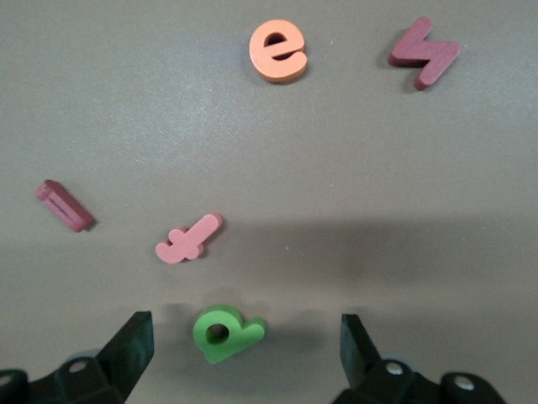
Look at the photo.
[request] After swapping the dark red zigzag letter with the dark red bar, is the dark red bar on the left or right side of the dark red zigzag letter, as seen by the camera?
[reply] right
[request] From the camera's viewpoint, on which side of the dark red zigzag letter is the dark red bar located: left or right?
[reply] left
